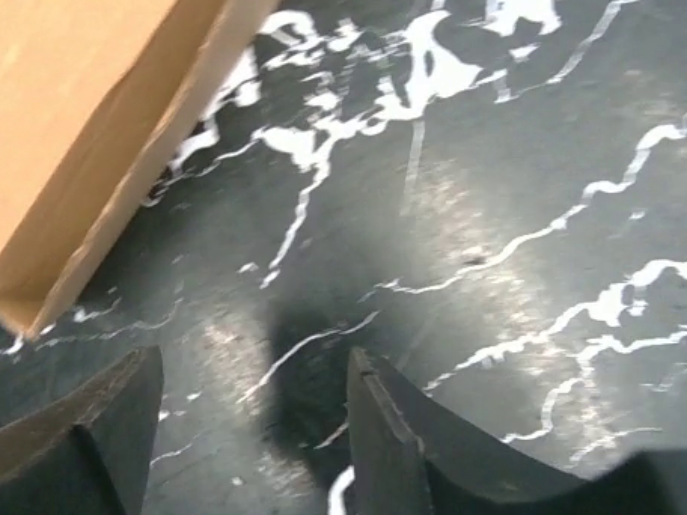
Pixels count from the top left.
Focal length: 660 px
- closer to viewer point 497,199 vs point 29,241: Point 29,241.
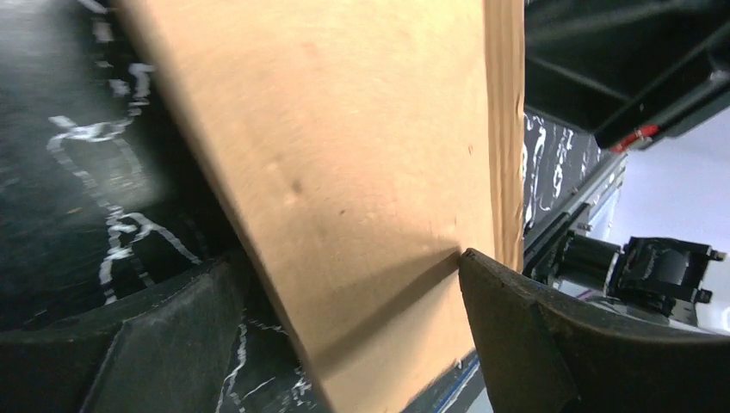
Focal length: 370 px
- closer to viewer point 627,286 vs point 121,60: Point 121,60.
